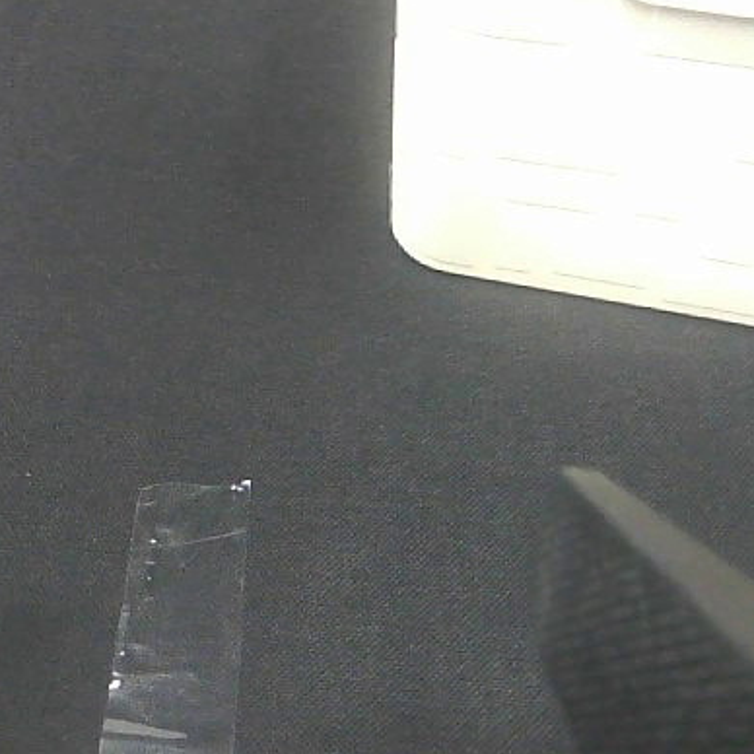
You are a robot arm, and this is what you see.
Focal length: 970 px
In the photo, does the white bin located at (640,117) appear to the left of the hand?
no
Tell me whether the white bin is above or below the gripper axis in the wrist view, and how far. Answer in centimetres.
up 0.5 centimeters
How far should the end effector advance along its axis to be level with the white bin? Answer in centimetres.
roughly 24.0 centimeters
